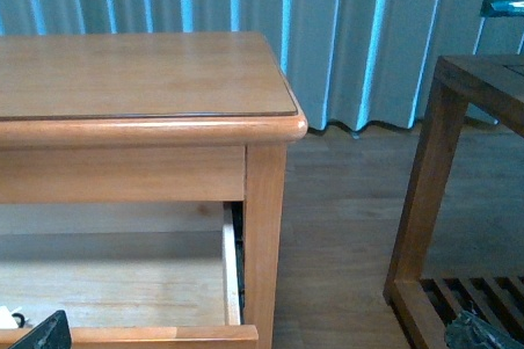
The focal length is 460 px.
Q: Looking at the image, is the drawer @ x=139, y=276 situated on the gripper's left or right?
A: left
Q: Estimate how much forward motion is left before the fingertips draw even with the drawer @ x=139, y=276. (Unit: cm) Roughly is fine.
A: 35
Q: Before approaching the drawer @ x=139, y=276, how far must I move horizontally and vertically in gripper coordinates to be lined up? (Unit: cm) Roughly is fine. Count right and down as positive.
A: (-9, 25)
